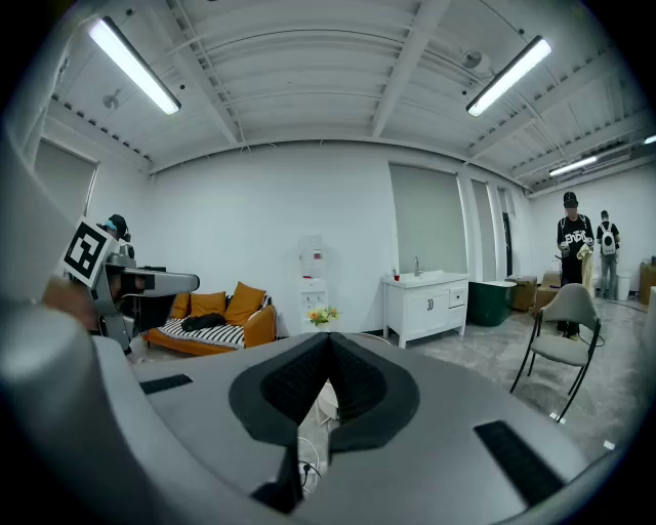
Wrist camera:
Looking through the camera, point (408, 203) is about 2.090 metres away.
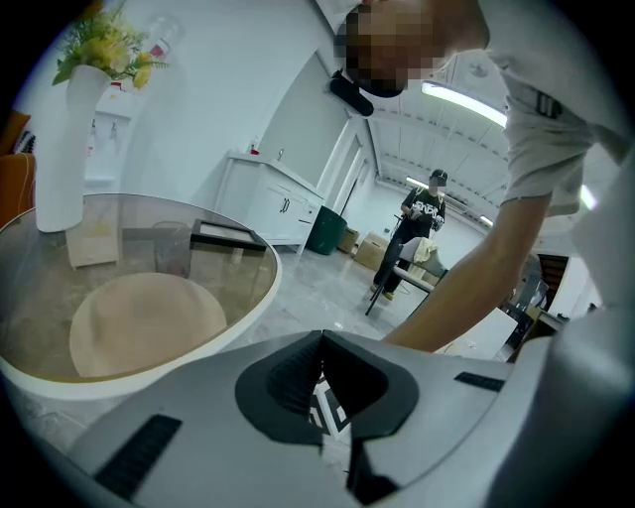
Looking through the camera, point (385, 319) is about 1.162 metres away.
